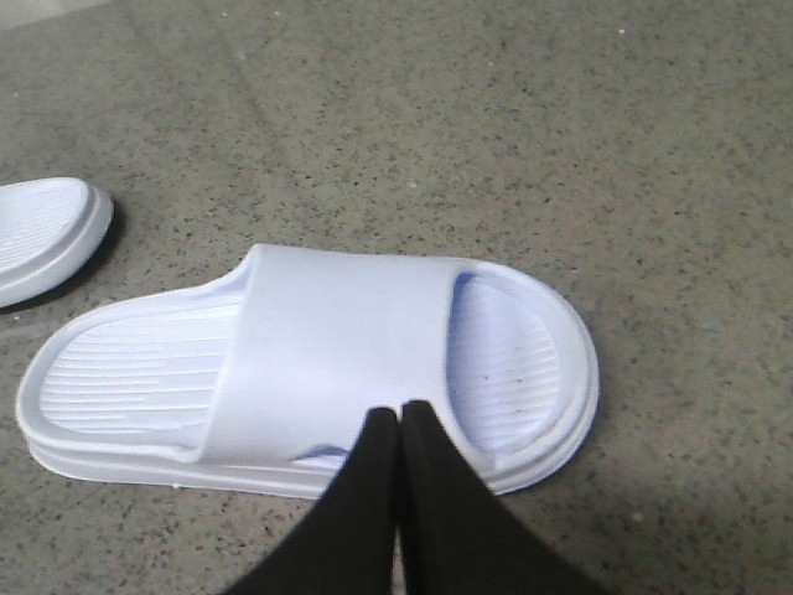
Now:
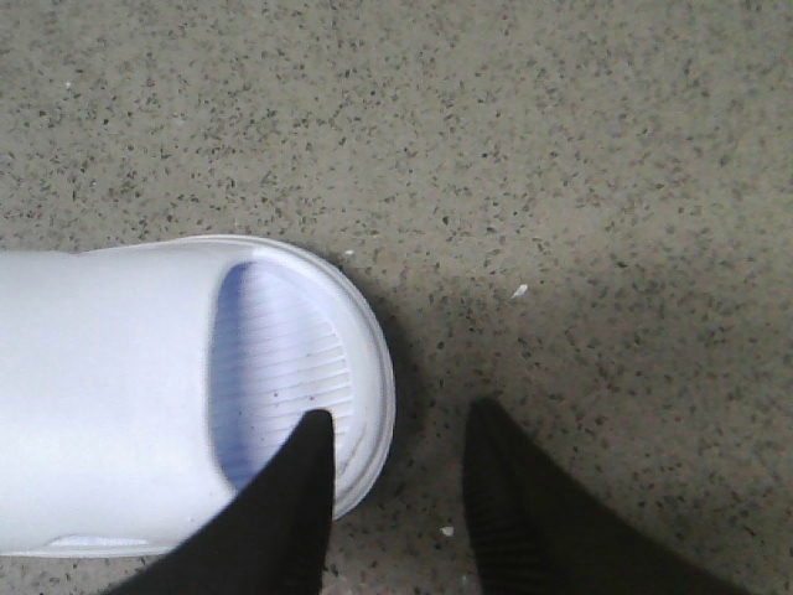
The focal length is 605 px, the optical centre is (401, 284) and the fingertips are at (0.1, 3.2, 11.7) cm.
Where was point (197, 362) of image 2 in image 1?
[440, 326]
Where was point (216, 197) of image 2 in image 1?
[438, 238]
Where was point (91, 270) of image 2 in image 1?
[360, 262]
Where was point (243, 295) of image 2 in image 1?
[462, 302]
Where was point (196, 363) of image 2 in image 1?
[439, 327]
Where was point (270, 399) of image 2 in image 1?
[481, 382]
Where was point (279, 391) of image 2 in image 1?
[489, 375]
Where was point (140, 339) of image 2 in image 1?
[397, 307]
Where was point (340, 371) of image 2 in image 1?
[546, 358]
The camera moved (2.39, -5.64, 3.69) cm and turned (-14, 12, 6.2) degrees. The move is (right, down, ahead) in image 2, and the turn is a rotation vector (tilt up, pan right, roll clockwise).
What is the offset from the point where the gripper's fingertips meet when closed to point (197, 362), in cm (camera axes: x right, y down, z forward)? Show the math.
Same point in image 1: (440, 326)
Lens distortion: small
Without the rotation = (440, 326) rotated by (14, -12, -6.2) degrees = (308, 179)
Disparity in y = 179 - 362 = -183 px
Pixels from centre = 179 - 284 = -105 px
Depth = (focal length * move down - pixels from centre * move ahead) / disparity = (605 * (-5.64) - (-105) * 3.69) / (-183) = (-3412.2 - (-387.45)) / (-183) = -3024.75 / (-183) = 16.5 cm
Right of the camera = (x - centre x) * depth / focal length = (197 - 401) * 16.5 / 605 = -5.6 cm
Down from the camera = (y - centre y) * depth / focal length = (362 - 284) * 16.5 / 605 = 2.1 cm
Offset = (right, down, depth) - fingertips = (-5.6, 2.1, 16.5) - (0.1, 3.2, 11.7) = (-5.7, -1.1, 4.8) cm
Is that point where the fingertips would close? no
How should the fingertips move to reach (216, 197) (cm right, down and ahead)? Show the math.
Same point in image 1: (438, 238)
Lens distortion: small
Without the rotation = (438, 238) rotated by (14, -12, -6.2) degrees = (295, 85)
Disparity in y = 85 - 197 = -112 px
Pixels from centre = 85 - 284 = -199 px
Depth = (focal length * move down - pixels from centre * move ahead) / disparity = (605 * (-5.64) - (-199) * 3.69) / (-112) = (-3412.2 - (-734.31)) / (-112) = -2677.89 / (-112) = 23.9 cm
Right of the camera = (x - centre x) * depth / focal length = (216 - 401) * 23.9 / 605 = -7.3 cm
Down from the camera = (y - centre y) * depth / focal length = (197 - 284) * 23.9 / 605 = -3.4 cm
Offset = (right, down, depth) - fingertips = (-7.3, -3.4, 23.9) - (0.1, 3.2, 11.7) = (-7.4, -6.6, 12.2) cm
Is that point where the fingertips would close? no
